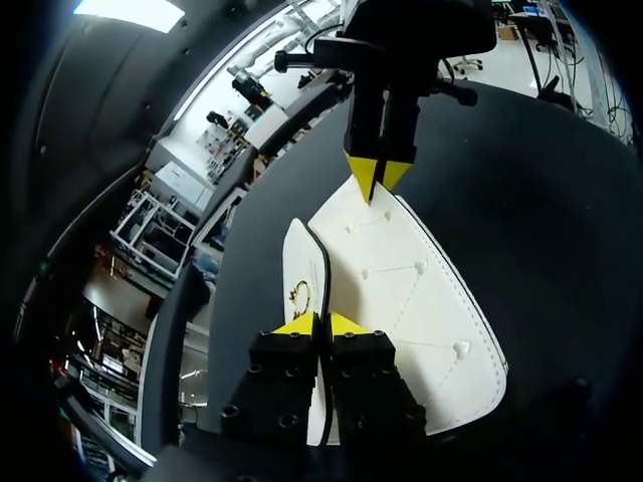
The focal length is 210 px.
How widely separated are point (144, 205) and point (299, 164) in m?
4.36

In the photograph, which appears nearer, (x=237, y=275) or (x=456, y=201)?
(x=456, y=201)

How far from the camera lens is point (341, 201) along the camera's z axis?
0.625ft

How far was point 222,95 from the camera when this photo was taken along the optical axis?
4.00m

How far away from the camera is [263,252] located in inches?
15.16

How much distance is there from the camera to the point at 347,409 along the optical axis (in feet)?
0.16

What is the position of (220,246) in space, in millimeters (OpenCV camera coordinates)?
(-867, 66, 1692)

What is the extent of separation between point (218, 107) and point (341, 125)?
17.827ft

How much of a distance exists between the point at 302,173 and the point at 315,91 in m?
1.35

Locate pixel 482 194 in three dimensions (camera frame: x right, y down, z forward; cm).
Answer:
(14.9, -4.1, 15.2)

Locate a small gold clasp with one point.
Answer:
(298,295)

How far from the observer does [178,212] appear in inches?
146.45

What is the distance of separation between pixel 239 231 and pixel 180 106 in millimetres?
5746

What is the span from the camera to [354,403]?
0.05 meters

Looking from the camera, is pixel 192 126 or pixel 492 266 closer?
pixel 492 266

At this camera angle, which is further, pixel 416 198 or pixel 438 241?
pixel 416 198

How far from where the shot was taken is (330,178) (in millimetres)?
364

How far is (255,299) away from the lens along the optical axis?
1.041 ft
